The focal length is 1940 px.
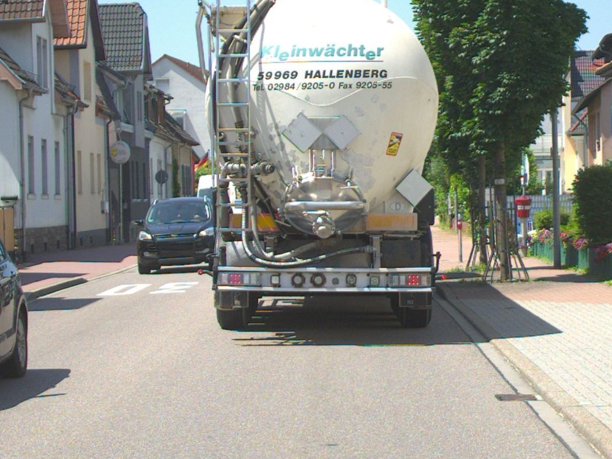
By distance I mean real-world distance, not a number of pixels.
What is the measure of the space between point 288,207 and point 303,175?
1.90 ft

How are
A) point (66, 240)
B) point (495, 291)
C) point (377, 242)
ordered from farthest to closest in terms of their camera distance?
point (66, 240) → point (495, 291) → point (377, 242)

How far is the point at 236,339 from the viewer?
69.2 ft

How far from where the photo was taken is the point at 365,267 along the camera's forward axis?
2005cm

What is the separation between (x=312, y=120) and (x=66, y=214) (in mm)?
36424

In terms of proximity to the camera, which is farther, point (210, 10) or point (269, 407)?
point (210, 10)

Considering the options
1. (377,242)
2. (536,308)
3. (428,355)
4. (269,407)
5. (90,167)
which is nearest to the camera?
(269,407)

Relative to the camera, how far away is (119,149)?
220ft

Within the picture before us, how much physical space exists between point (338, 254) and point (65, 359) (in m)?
3.07

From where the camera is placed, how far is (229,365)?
18.0m

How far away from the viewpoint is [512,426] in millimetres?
13270

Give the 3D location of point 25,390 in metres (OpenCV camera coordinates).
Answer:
(-2.34, 1.34, 16.29)

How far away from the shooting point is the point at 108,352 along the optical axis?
19.8 meters

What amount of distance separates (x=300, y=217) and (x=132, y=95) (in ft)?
178

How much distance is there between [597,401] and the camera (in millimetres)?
14409

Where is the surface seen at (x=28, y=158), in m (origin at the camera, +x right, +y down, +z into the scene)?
(-7.24, -1.85, 50.78)

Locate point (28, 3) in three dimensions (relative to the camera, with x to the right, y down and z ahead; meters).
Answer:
(-7.59, -6.12, 53.22)

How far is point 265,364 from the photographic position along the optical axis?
18.1 metres

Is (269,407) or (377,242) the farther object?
(377,242)

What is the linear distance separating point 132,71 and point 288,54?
5414 centimetres

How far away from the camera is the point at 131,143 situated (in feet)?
224

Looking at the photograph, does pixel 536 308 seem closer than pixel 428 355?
No

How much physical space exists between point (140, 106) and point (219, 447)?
211 feet
